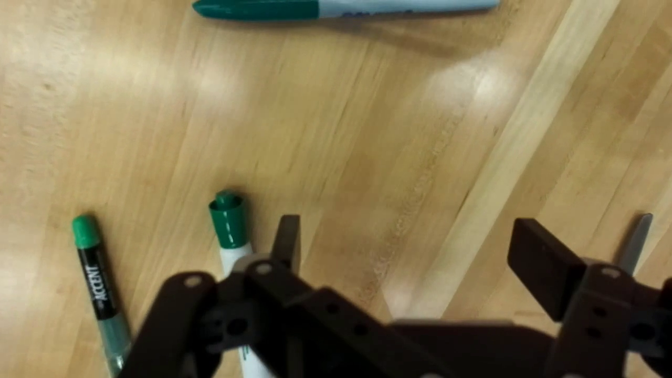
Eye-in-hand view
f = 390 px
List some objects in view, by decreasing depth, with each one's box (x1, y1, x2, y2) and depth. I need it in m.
green marker: [72, 215, 131, 377], 0.211 m
green marker: [208, 191, 274, 378], 0.193 m

